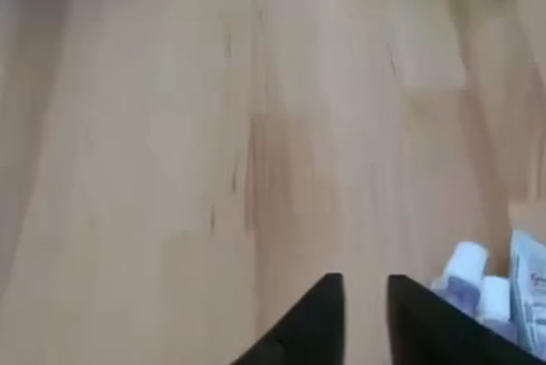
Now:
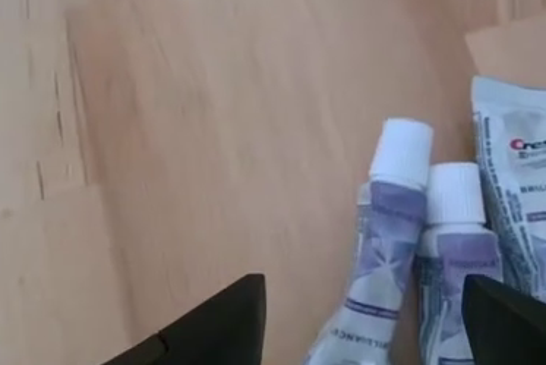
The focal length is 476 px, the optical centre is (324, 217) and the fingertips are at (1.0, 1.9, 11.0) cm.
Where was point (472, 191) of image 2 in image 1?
[505, 297]
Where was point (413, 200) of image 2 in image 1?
[473, 294]
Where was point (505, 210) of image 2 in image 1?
[522, 314]
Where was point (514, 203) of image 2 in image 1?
[528, 311]
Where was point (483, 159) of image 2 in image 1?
[513, 280]
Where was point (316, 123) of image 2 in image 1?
[408, 230]
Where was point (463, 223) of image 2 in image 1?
[498, 315]
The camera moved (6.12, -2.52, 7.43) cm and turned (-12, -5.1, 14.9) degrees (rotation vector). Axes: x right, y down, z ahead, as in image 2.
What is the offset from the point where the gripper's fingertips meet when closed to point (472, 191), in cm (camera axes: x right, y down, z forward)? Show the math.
In image 1: (505, 297)
Lens distortion: small
Without the rotation = (505, 297) rotated by (12, 5.1, -14.9) degrees = (557, 142)
Parallax in x = 557 - 472 = 85 px
Pixels from centre = 557 - 324 = 233 px
Depth = (focal length × move right - pixels from centre × move ahead) / parallax = (476 × 6.12 - 233 × 7.43) / 85 = (2913.12 - 1731.19) / 85 = 1181.93 / 85 = 13.9 cm
Right of the camera = (x - centre x) × depth / focal length = (472 - 324) × 13.9 / 476 = 4.3 cm
Down from the camera = (y - centre y) × depth / focal length = (191 - 217) × 13.9 / 476 = -0.8 cm
Offset = (right, down, depth) - fingertips = (4.3, -0.8, 13.9) - (1.0, 1.9, 11.0) = (3.3, -2.7, 2.9) cm
If I closed now, would that point be between the fingertips? no
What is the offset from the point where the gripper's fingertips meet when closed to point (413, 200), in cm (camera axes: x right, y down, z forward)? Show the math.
In image 1: (473, 294)
Lens distortion: small
Without the rotation = (473, 294) rotated by (12, 5.1, -14.9) degrees = (522, 148)
Parallax in x = 522 - 413 = 109 px
Pixels from centre = 522 - 324 = 198 px
Depth = (focal length × move right - pixels from centre × move ahead) / parallax = (476 × 6.12 - 198 × 7.43) / 109 = (2913.12 - 1471.14) / 109 = 1441.98 / 109 = 13.2 cm
Right of the camera = (x - centre x) × depth / focal length = (413 - 324) × 13.2 / 476 = 2.5 cm
Down from the camera = (y - centre y) × depth / focal length = (200 - 217) × 13.2 / 476 = -0.5 cm
Offset = (right, down, depth) - fingertips = (2.5, -0.5, 13.2) - (1.0, 1.9, 11.0) = (1.5, -2.4, 2.2) cm
If I closed now, would that point be between the fingertips? no
